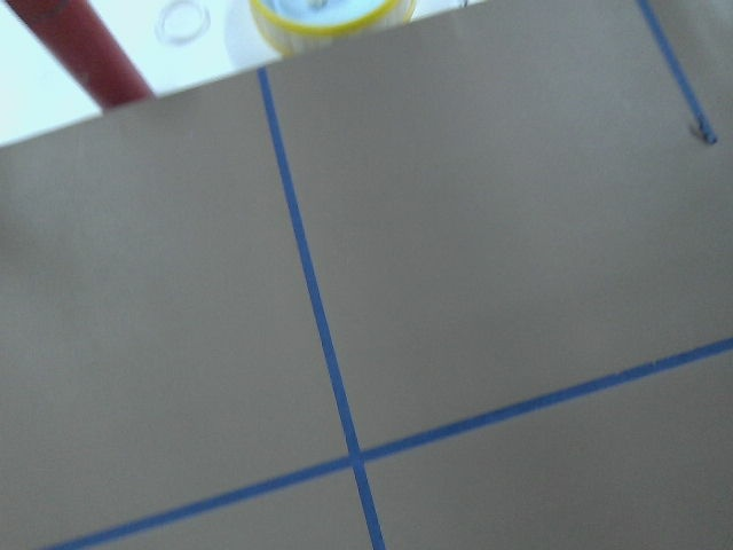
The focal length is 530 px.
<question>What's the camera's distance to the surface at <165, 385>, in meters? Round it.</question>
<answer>0.49 m</answer>
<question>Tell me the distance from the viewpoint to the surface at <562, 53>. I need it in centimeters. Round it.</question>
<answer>55 cm</answer>
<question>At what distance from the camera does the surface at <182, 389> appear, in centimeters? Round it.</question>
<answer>49 cm</answer>
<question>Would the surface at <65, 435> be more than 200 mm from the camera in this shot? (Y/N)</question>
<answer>Y</answer>
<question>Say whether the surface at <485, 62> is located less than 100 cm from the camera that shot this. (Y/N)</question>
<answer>Y</answer>
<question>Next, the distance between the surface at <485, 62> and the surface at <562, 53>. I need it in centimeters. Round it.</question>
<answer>8 cm</answer>
